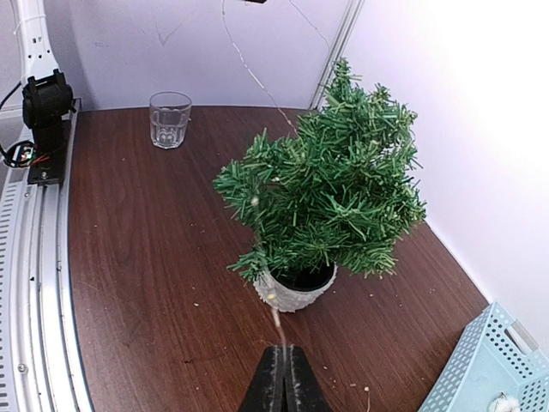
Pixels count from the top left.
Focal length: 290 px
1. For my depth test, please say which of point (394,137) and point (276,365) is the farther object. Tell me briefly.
Point (394,137) is farther.
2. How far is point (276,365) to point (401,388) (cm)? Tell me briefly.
That's roughly 36.4 cm.
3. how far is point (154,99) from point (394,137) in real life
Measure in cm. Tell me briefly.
They're about 45.9 cm apart.
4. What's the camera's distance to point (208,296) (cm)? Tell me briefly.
Somewhere near 35.4 cm.
